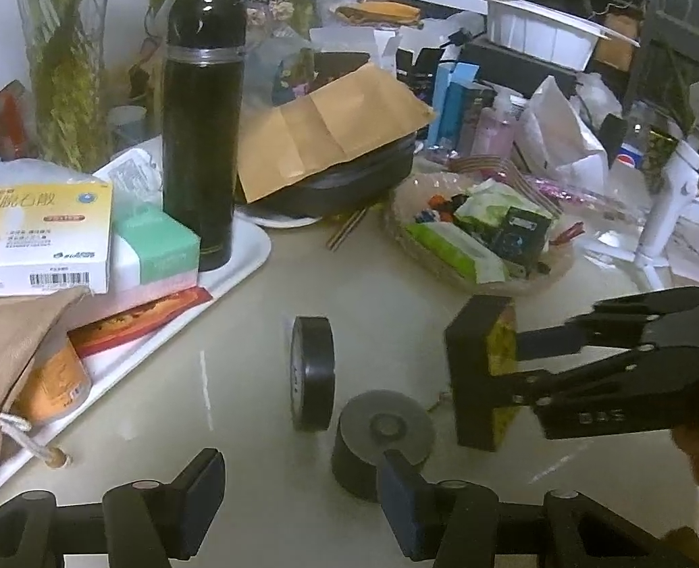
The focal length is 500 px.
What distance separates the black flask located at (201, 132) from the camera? About 376 mm.
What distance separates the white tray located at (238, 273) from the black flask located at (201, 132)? About 124 mm.
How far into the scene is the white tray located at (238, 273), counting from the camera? About 423 mm.
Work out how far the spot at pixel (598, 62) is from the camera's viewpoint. About 1188 mm.
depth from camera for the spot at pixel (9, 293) About 275 mm.
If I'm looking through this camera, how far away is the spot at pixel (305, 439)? About 317 mm.
